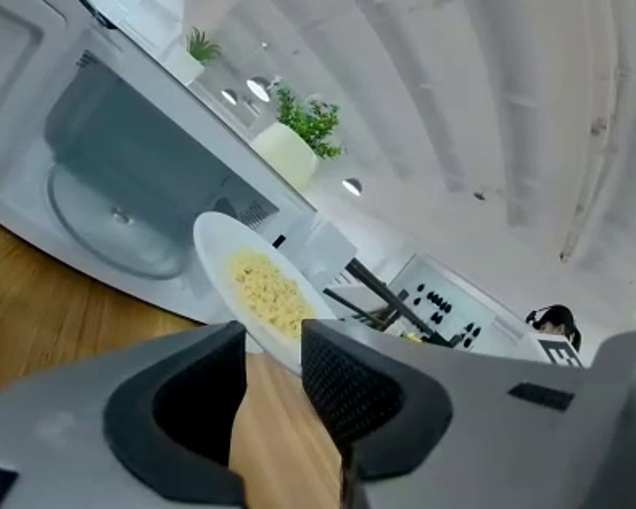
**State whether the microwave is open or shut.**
It is open.

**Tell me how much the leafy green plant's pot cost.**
The photo doesn't show what the pot cost, so I can't tell.

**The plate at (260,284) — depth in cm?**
Approximately 15.0 cm.

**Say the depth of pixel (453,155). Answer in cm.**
388.4 cm from the camera.

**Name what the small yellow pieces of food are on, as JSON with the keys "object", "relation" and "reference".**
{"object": "yellow food pieces", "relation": "on", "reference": "white dish"}

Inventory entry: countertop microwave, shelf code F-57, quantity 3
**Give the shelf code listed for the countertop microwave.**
The shelf code listed for the countertop microwave is F-57.

